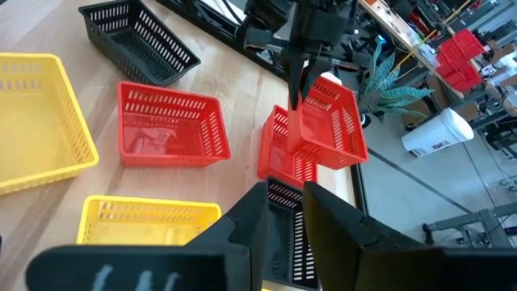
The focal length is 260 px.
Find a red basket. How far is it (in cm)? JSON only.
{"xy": [171, 125], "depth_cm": 42.1}
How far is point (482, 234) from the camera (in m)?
2.391
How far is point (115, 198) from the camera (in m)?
0.274
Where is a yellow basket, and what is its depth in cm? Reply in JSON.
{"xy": [47, 146], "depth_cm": 30.8}
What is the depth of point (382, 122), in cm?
303.6
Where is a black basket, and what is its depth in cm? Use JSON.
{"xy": [128, 32], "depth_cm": 46.1}
